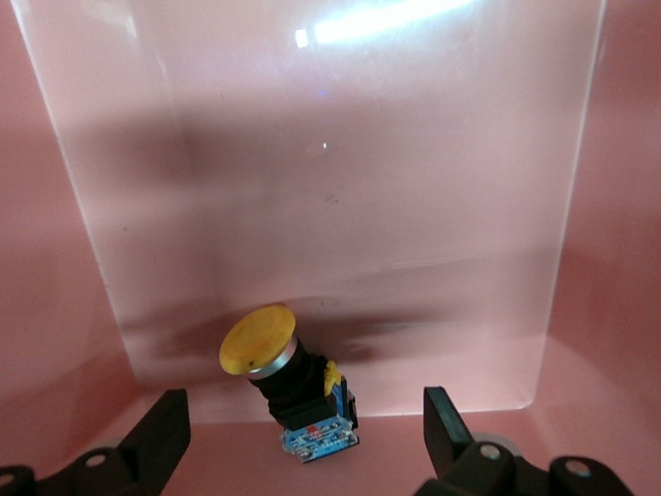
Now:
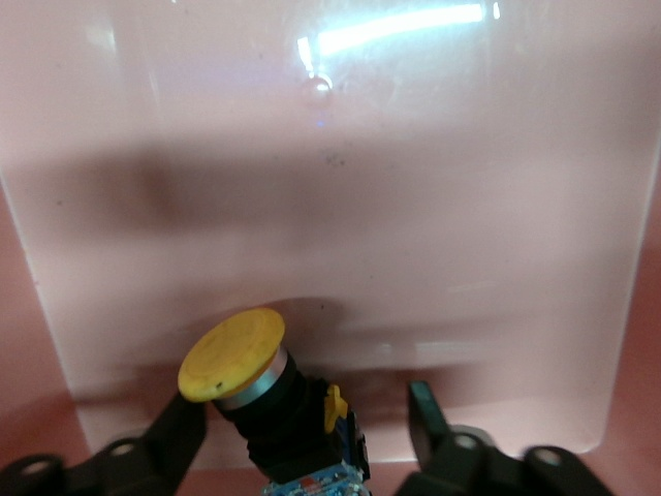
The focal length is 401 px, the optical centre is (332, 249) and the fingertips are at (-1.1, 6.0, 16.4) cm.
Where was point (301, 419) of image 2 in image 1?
[307, 385]
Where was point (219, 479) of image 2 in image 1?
[246, 429]
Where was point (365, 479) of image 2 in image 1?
[354, 428]
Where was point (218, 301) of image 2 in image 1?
[244, 298]
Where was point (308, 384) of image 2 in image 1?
[312, 360]
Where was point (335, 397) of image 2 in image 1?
[331, 369]
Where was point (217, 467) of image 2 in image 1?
[244, 420]
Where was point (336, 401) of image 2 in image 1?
[332, 372]
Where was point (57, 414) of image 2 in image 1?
[114, 372]
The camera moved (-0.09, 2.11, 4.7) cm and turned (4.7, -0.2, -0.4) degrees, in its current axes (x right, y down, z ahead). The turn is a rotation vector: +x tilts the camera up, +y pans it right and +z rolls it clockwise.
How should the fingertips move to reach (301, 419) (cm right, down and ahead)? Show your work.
In image 1: (307, 385)
Lens distortion: small
Corrected for the turn = (307, 385) rotated by (-4.7, 0.2, 0.4) degrees = (307, 423)
Shift in x = 307 − 301 = 6 px, too small to triangulate
Depth by eye ≈ 13.6 cm
Right of the camera = (x − centre x) × depth ÷ focal length = (301 − 332) × 13.6 ÷ 401 = -1.1 cm
Down from the camera = (y − centre y) × depth ÷ focal length = (419 − 249) × 13.6 ÷ 401 = 5.8 cm
From the fingertips = (right, down, depth) − fingertips = (-1.1, 5.8, 13.6) − (-1.1, 6.0, 16.4) = (0.0, -0.2, -2.8) cm
Between the fingers? maybe
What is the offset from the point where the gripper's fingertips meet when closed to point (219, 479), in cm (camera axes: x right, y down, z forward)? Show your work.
In image 1: (246, 429)
Lens distortion: small
Corrected for the turn = (246, 429) rotated by (-4.7, 0.2, 0.4) degrees = (242, 469)
Shift in x = 242 − 219 = 23 px
Pixels from centre = 242 − 332 = -90 px
Depth = (focal length × move right − pixels from centre × move ahead) ÷ shift = (401 × (-0.09) − (-90) × 4.7) ÷ 23 = (-36.09 − (-423)) ÷ 23 = 386.91 ÷ 23 = 16.8 cm
Right of the camera ≈ -4.8 cm
Down from the camera ≈ 9.8 cm
From the fingertips = (right, down, depth) − fingertips = (-4.8, 9.8, 16.8) − (-1.1, 6.0, 16.4) = (-3.7, 3.8, 0.4) cm
Between the fingers? no
